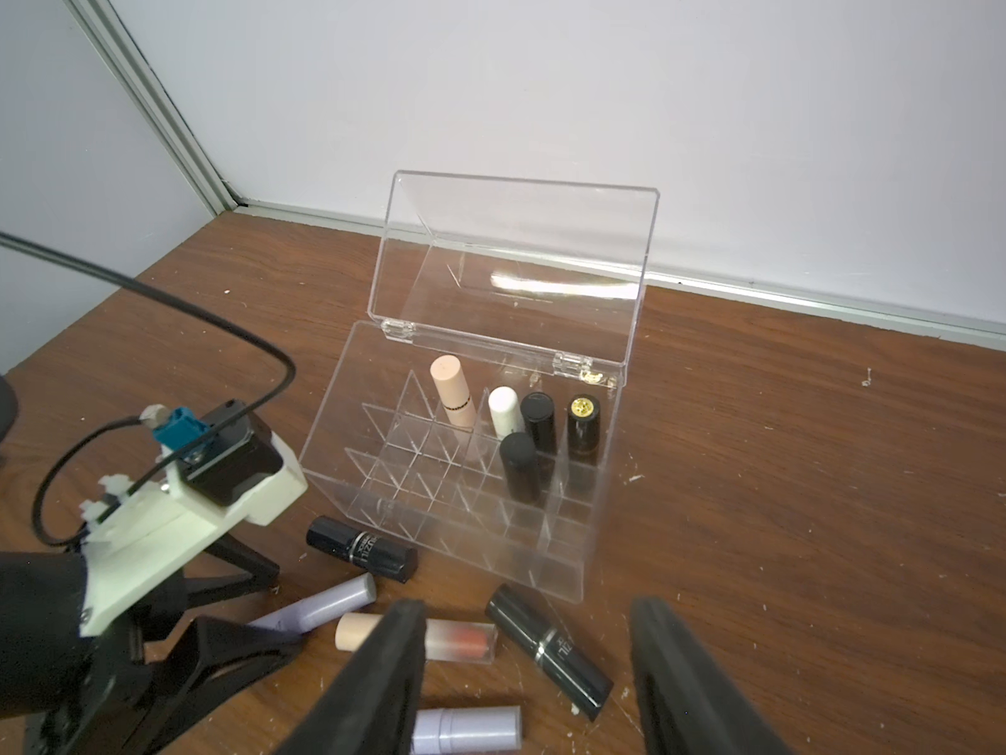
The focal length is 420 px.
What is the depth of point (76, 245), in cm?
52.3
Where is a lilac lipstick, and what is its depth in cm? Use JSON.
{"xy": [320, 606], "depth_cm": 26.3}
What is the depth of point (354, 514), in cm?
31.0
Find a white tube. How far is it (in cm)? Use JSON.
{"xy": [504, 409], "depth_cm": 26.6}
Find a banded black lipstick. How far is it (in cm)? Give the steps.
Location: (361, 548)
Edge pixels: (309, 528), (416, 569)
Apparent size = sqrt((416 - 309)^2 + (569 - 528)^2) = 115 px
Actual size ≈ 8.3 cm
Depth = focal length * actual size / apparent size = 420 * 8.3 / 115 = 30.3 cm
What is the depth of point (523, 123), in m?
0.390
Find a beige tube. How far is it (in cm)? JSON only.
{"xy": [451, 398], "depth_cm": 27.5}
